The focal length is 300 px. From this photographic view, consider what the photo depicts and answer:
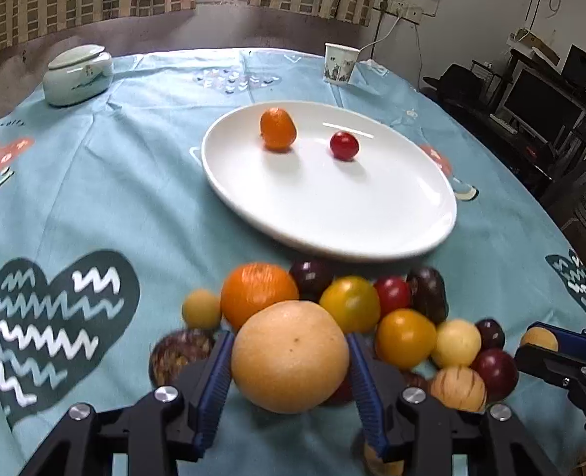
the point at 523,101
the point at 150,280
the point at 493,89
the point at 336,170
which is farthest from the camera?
the point at 493,89

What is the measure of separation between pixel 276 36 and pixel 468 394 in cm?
127.3

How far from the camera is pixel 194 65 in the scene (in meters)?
0.529

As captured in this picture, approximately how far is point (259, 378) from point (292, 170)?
0.237 metres

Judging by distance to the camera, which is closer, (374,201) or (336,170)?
(374,201)

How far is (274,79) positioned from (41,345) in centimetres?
54.9

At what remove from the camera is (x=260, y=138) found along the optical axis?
32.4 cm

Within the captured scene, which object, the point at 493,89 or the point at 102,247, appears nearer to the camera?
the point at 102,247

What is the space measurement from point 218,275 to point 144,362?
0.264 feet

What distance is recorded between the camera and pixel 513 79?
3.662 feet

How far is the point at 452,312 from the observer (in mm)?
220

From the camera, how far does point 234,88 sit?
465 millimetres

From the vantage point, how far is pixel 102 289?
17.9cm

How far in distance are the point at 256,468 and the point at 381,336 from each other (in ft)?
0.345

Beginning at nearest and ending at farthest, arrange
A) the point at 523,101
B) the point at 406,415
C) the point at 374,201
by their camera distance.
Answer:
the point at 406,415 → the point at 374,201 → the point at 523,101

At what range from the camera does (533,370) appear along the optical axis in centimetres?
12.4

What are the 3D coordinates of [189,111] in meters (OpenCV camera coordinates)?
(-0.142, -0.178, 0.377)

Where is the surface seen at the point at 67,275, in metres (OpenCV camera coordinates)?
(-0.169, 0.025, 0.178)

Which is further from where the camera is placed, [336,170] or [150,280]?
[336,170]

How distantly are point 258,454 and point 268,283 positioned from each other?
96 millimetres

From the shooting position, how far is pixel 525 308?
0.233 m

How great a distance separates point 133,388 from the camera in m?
0.140

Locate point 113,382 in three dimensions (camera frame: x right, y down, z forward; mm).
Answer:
(-105, 83, 139)
